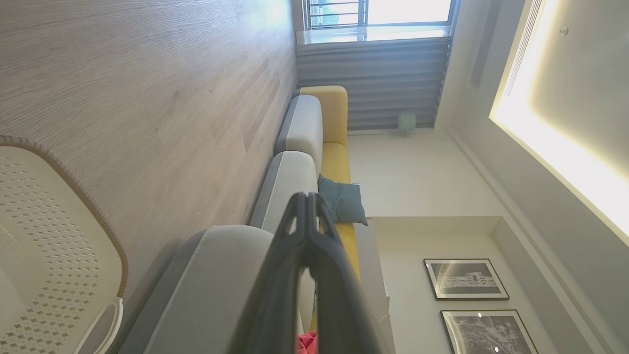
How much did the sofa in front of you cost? I can't tell the sofa's price from this photo.
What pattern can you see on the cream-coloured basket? Rows of small holes
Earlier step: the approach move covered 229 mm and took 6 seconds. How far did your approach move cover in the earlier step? The approach move covered 229 mm.
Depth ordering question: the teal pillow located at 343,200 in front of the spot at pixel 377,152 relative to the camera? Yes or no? yes
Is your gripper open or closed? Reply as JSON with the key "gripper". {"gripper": "closed"}
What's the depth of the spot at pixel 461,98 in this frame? Looks like 3.63 m.
